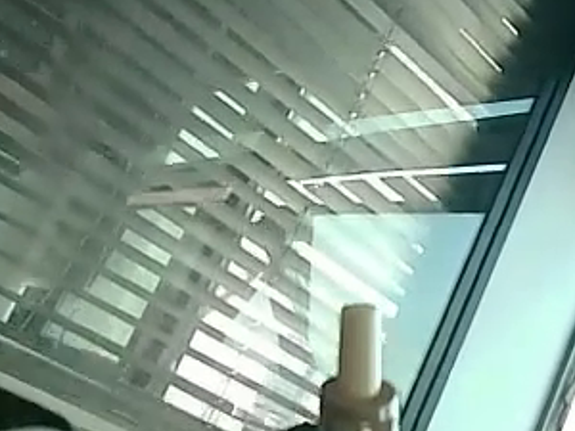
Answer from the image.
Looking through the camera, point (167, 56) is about 67 cm away.
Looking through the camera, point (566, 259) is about 78 cm away.
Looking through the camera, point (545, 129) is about 78 cm away.
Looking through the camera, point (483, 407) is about 74 cm away.
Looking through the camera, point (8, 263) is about 63 cm away.
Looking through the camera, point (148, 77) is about 66 cm away.
